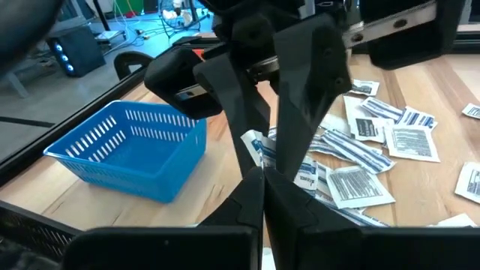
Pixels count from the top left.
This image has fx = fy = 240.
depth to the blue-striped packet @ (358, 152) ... 28.0cm
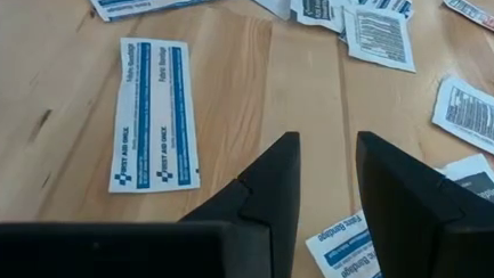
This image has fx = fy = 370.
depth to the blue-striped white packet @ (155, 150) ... 16.0cm
